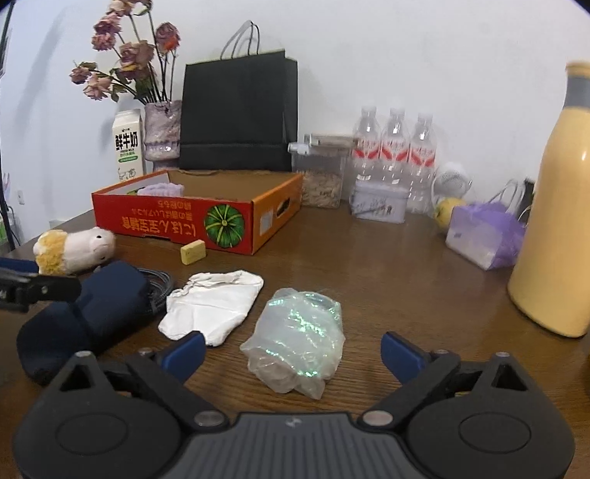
What's the z-distance of the point at [137, 172] from the camera (millimeters)? Answer: Its depth is about 624 mm.
what depth is the point at [373, 161] at
Give it in millimeters. Answer: I'd estimate 573 mm.
What's the camera depth reading for the point at [303, 178] (millimeters)? Answer: 562 mm, roughly.
Who is nearer to the camera, the point at [468, 300] or the point at [435, 161]? Answer: The nearer one is the point at [468, 300].
What is the distance between the camera and the point at [523, 171] (millimeters)? Answer: Close to 515 mm.
